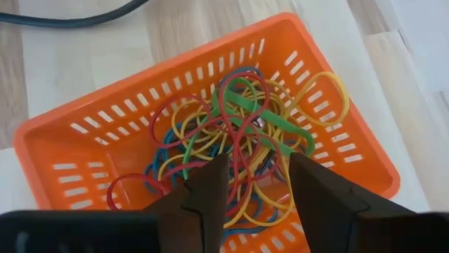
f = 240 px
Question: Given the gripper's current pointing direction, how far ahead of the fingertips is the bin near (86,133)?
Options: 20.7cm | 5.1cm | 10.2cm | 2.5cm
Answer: 2.5cm

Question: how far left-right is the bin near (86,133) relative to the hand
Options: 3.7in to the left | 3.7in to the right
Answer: 3.7in to the left

